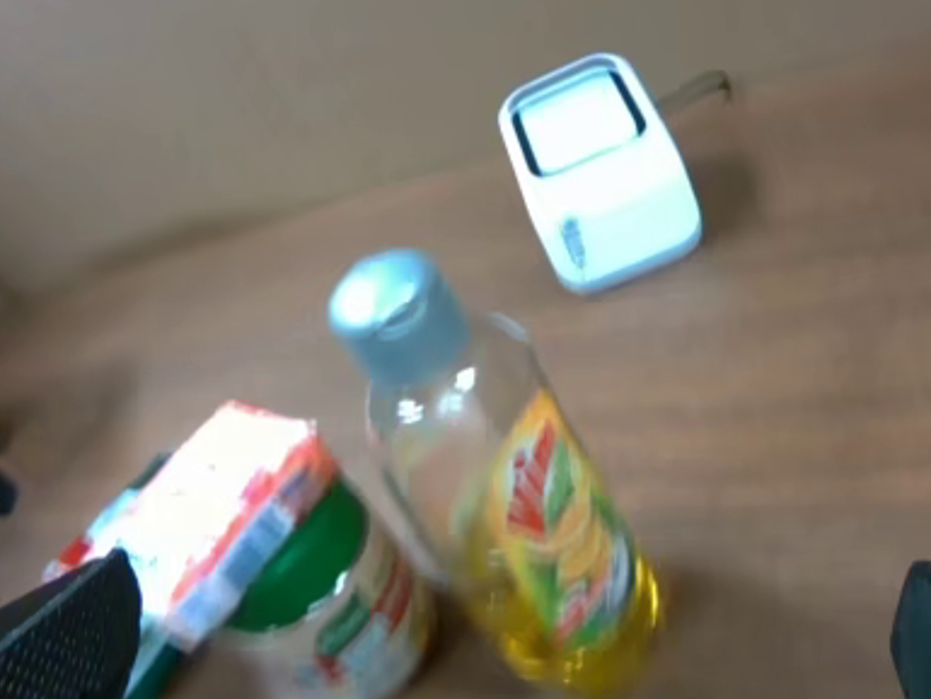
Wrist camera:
> Is the white barcode scanner @ column 603, row 177 left of the robot's gripper in this frame?
nope
> Would the green-lidded jar @ column 334, row 615 be close enough for the gripper if its fingertips can move just 40cm?
yep
> If the robot picked up the bottle @ column 489, row 470, which horizontal direction would it need to carry it to reach the green-lidded jar @ column 334, row 615?
left
> Which way does the green-lidded jar @ column 334, row 615 have to go in the picture to reach the bottle @ column 489, row 470? Up or down?
up
> Look at the white barcode scanner @ column 603, row 177. Is the green-lidded jar @ column 334, row 615 closer to the camera than that, or farther?
closer
